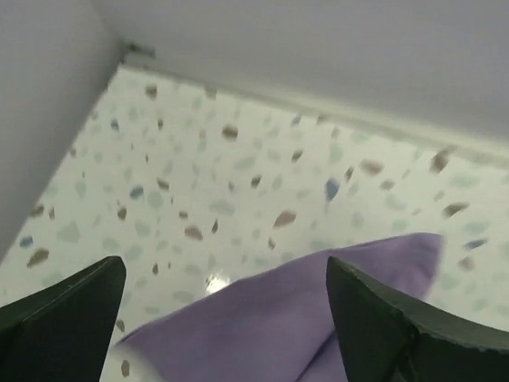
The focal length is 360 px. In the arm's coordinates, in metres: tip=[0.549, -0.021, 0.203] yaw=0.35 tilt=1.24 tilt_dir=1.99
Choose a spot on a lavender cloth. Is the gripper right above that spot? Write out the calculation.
Lavender cloth: pixel (249, 354)
Spot straight below the gripper: (268, 310)
Offset right in the image ≈ -0.017 m
Offset up in the image ≈ -0.035 m
Image right, in the arm's axes = (cos(yaw), sin(yaw)) = (cos(0.35), sin(0.35)) = (0.939, 0.343)
Image up, in the arm's axes = (-sin(yaw), cos(yaw)) = (-0.343, 0.939)
Move = offset right * image right + offset up * image up = -0.017 * (0.939, 0.343) + (-0.035) * (-0.343, 0.939) = (-0.004, -0.039) m
Target = tip + move = (0.549, -0.021) + (-0.004, -0.039) = (0.545, -0.060) m
Length of the move = sqrt((-0.004)^2 + (-0.039)^2) = 0.039 m
Lined up (within 0.02 m)? 0.039 >= 0.02, so no
